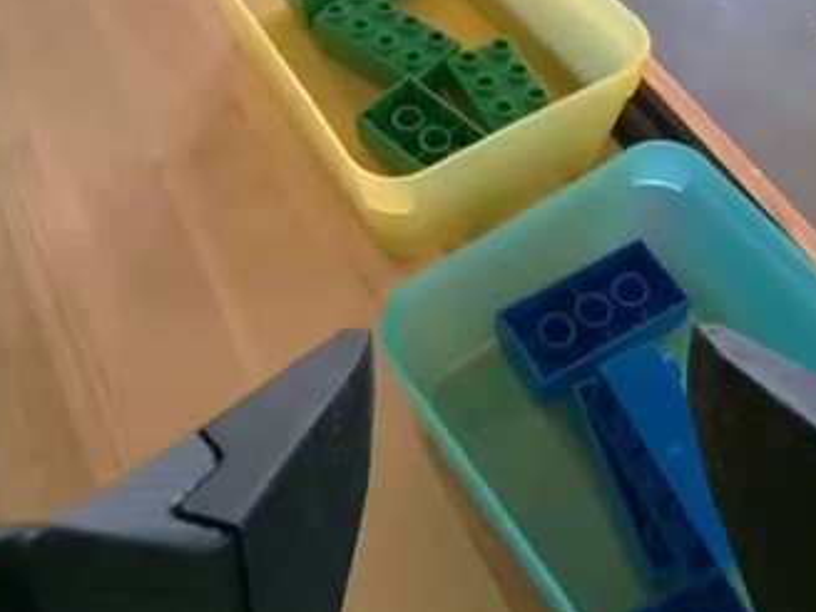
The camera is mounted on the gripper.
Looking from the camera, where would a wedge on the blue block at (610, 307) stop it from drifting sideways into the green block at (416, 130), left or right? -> left
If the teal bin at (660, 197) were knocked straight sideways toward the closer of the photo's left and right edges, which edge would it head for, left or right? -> right
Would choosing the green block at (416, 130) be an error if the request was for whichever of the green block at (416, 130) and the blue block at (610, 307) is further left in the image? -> no
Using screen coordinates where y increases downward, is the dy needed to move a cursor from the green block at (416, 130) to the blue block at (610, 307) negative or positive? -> positive
